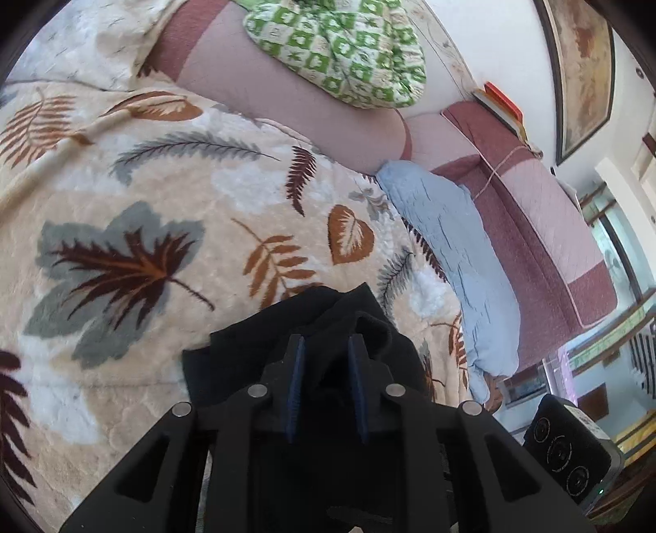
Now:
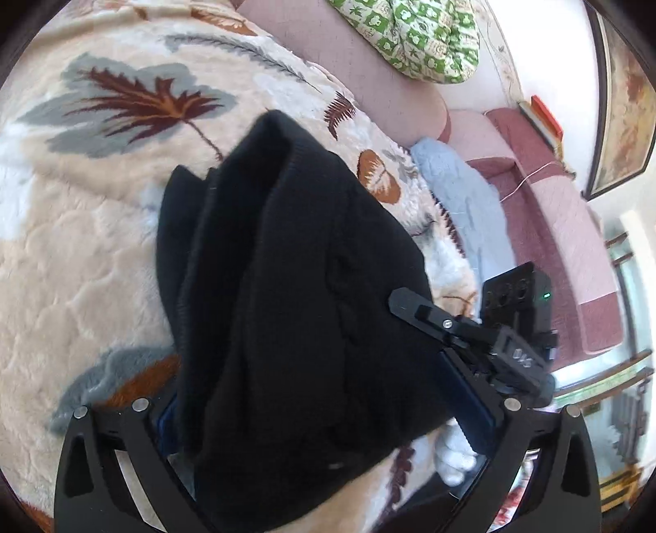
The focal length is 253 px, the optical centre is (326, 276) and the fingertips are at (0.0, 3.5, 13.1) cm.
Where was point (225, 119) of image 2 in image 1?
[201, 258]
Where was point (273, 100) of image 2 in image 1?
[235, 203]
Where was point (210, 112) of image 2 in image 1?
[186, 255]
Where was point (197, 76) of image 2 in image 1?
[160, 212]
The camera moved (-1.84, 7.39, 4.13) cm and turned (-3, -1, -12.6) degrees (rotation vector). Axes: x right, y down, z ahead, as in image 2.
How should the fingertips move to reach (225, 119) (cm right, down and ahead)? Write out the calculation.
Same point in image 1: (201, 258)
Lens distortion: too large to triangulate
Estimated depth ~ 15.9 cm
Right of the camera ~ -8.0 cm
Down from the camera ~ -12.3 cm
From the fingertips = (right, down, depth) - fingertips = (-8.0, -12.3, 15.9) - (0.0, 3.5, 13.1) = (-8.0, -15.8, 2.8) cm
Between the fingers? no
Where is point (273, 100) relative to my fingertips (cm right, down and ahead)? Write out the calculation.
Same point in image 1: (235, 203)
Lens distortion: too large to triangulate
Estimated depth ~ 22.0 cm
Right of the camera ~ -5.8 cm
Down from the camera ~ -18.9 cm
From the fingertips = (right, down, depth) - fingertips = (-5.8, -18.9, 22.0) - (0.0, 3.5, 13.1) = (-5.8, -22.4, 8.9) cm
Between the fingers? no
